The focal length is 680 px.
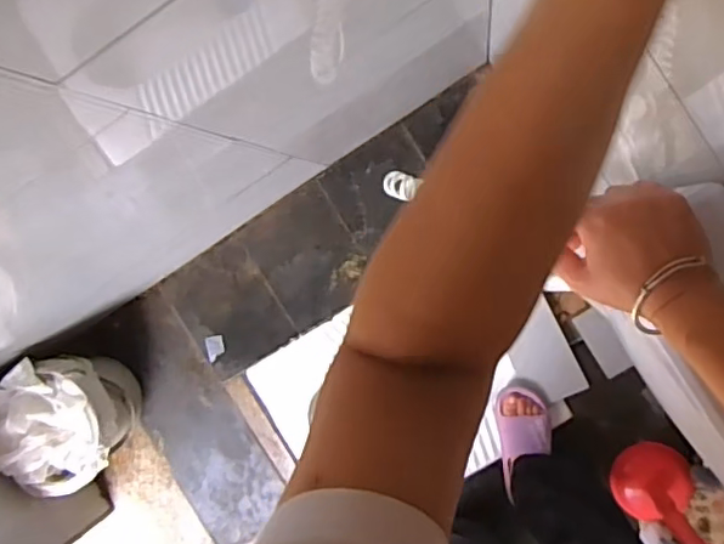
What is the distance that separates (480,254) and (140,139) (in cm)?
133.7

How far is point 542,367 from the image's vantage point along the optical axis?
1.363 meters

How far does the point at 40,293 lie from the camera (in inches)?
53.41

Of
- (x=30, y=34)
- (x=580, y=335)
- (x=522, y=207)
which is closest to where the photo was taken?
(x=522, y=207)

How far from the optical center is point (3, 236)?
1.355 metres

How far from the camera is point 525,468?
1336 mm

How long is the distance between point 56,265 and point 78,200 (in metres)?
0.143

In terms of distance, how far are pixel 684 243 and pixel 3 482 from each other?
134.2 centimetres

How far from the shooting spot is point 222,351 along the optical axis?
1.492 m

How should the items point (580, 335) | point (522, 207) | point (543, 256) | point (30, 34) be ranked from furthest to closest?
1. point (30, 34)
2. point (580, 335)
3. point (543, 256)
4. point (522, 207)

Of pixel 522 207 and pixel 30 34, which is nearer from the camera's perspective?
pixel 522 207

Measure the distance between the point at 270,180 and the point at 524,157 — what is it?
3.974 feet

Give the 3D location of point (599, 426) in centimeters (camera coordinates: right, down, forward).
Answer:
(47.1, 30.7, 134.3)

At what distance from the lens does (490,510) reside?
4.353ft

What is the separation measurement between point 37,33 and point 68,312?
0.614m

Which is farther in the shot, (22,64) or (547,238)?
(22,64)

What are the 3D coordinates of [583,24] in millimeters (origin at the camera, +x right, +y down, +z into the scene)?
(69, -77, 209)

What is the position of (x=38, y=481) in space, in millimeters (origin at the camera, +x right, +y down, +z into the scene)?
(-621, 402, 1348)

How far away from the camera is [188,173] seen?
1.431 meters

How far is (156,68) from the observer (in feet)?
4.761

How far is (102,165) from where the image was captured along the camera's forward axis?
56.54 inches

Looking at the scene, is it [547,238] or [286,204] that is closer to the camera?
[547,238]

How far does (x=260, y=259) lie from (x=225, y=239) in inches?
3.29
